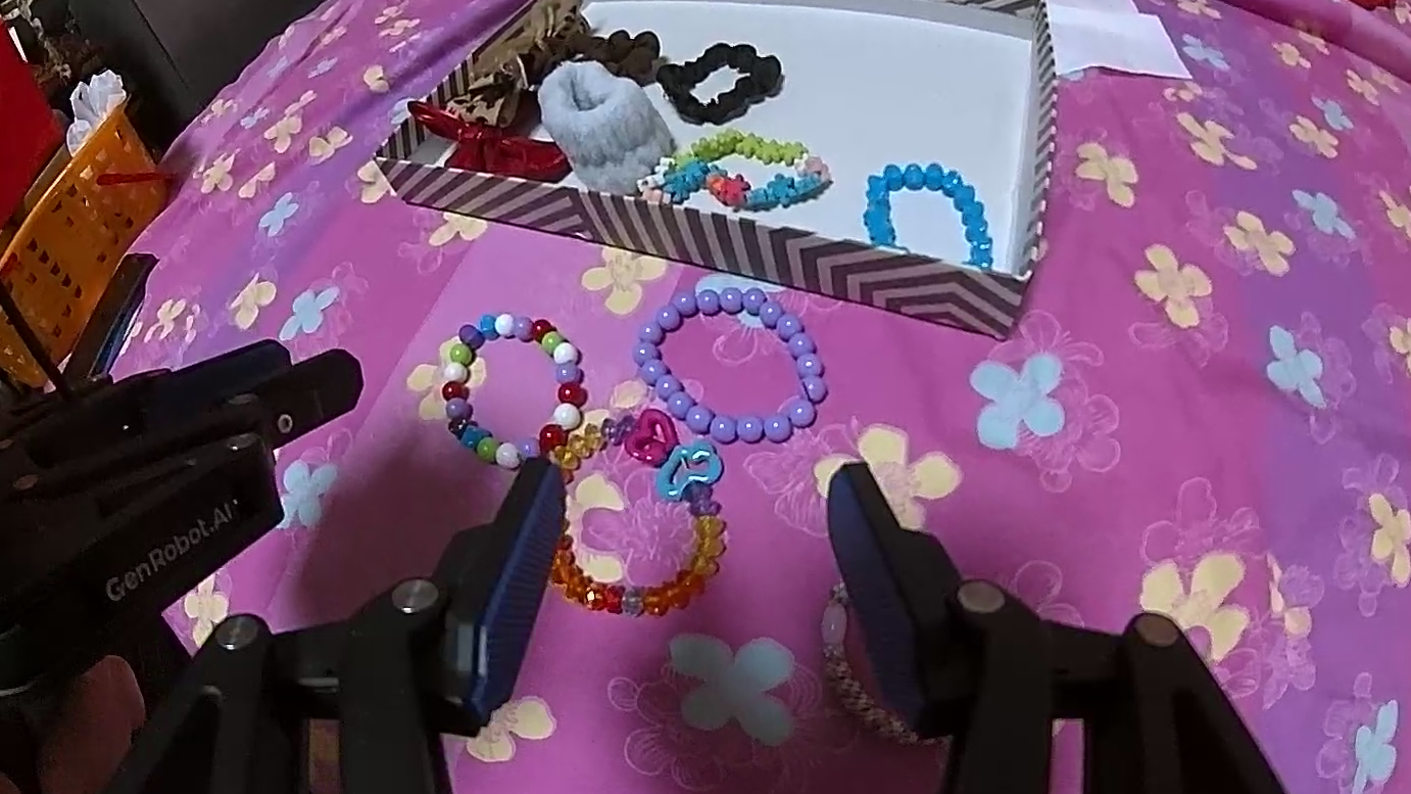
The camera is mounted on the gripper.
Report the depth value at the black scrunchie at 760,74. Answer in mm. 315 mm
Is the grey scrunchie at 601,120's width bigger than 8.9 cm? no
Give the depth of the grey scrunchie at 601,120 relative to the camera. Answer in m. 0.261 m
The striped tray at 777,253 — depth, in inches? 9.0 in
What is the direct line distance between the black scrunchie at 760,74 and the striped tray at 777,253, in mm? 136 mm
